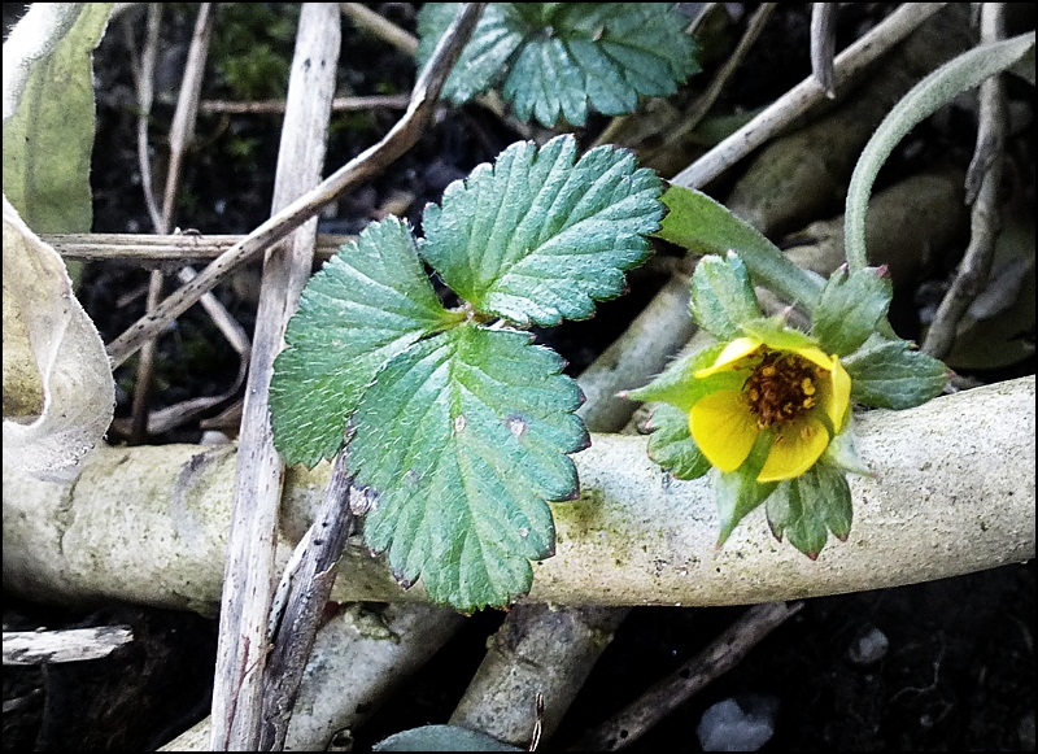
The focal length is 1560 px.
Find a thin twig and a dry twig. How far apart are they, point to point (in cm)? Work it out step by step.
Thin twig: at (162, 247), depth ≈ 14.4 cm
Dry twig: at (688, 678), depth ≈ 14.9 cm
Difference in the image plane ≈ 6.4 cm
Depth difference = 14.9 − 14.4 = 0.5 cm
Distance = √(difference in the image plane² + depth difference²) = √(6.4² + 0.5²) = 6.4 cm
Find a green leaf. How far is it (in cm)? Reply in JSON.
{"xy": [467, 462], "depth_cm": 12.8}
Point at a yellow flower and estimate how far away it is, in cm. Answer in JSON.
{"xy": [772, 405], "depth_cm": 12.4}
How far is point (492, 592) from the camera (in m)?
0.125
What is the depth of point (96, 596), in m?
0.149
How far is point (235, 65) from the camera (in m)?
0.186
